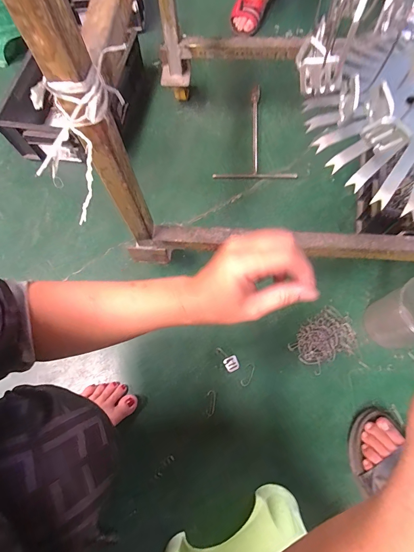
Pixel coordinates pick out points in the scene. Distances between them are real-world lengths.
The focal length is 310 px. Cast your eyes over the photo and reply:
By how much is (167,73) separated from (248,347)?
2.245ft

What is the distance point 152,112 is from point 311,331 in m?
0.70

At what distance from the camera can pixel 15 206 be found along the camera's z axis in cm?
73.7

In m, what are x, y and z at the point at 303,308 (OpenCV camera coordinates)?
(0.196, 0.066, 0.623)

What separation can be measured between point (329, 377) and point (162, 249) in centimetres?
38.9

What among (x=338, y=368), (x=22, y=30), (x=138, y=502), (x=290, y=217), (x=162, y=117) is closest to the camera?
(x=22, y=30)

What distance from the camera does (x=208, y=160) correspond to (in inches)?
29.44

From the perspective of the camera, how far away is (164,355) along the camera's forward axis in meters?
0.60

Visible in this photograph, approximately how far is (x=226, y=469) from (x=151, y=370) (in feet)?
0.71

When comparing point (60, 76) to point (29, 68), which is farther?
point (29, 68)

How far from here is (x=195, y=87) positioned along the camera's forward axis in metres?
0.87

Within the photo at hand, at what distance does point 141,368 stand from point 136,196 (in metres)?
0.34

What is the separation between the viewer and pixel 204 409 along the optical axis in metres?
0.56

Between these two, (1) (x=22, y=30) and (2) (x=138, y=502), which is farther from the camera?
(2) (x=138, y=502)

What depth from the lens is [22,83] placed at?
740mm

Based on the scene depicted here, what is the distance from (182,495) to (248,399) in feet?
0.64

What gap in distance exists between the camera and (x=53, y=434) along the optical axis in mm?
235

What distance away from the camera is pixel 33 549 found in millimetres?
202

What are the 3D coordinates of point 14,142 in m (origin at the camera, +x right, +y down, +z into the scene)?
(-0.458, -0.316, 0.732)

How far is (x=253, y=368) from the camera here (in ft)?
1.92

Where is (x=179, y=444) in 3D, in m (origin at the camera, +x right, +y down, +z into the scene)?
(-0.048, 0.299, 0.548)

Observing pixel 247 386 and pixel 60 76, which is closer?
pixel 60 76

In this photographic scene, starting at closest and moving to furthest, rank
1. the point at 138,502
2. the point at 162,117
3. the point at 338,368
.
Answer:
1. the point at 138,502
2. the point at 338,368
3. the point at 162,117
